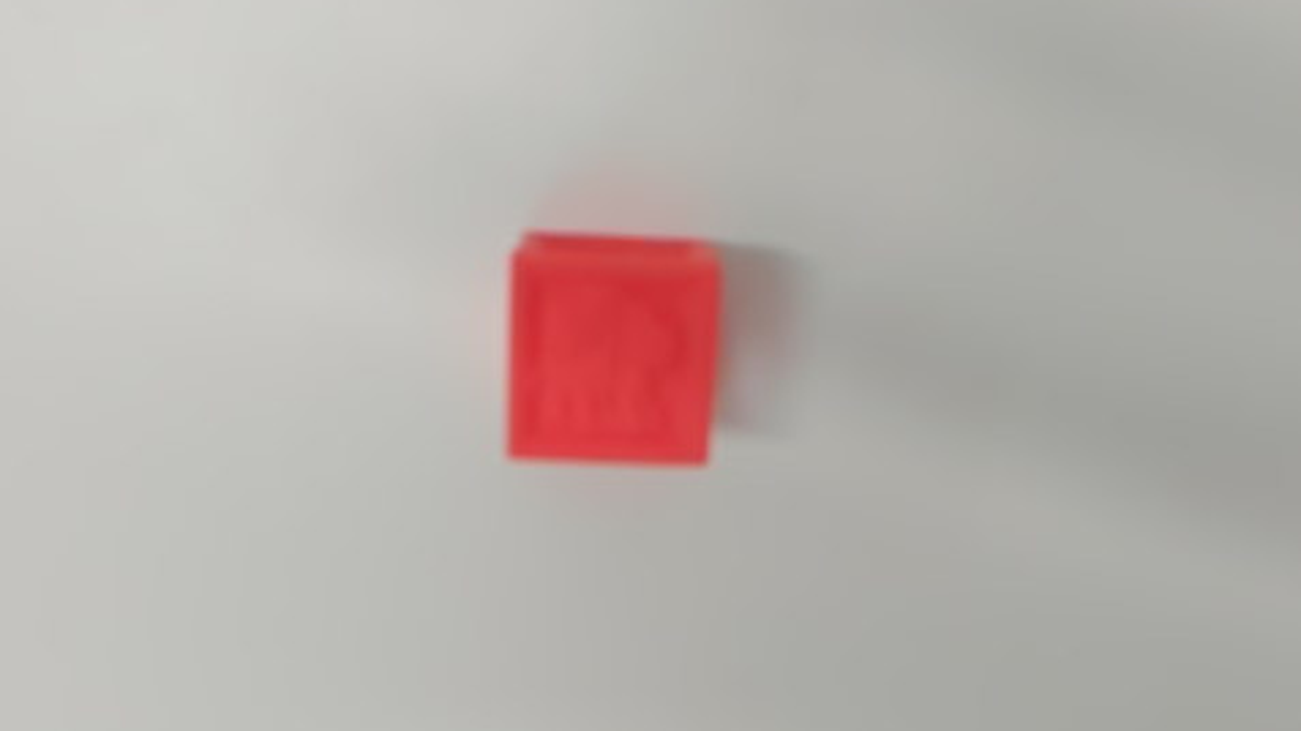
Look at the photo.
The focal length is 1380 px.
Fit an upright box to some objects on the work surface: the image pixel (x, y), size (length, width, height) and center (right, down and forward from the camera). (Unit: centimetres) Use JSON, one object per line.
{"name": "red cube", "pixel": [615, 350], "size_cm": [5.6, 5.3, 5.2], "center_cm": [-0.9, -0.7, 38.5]}

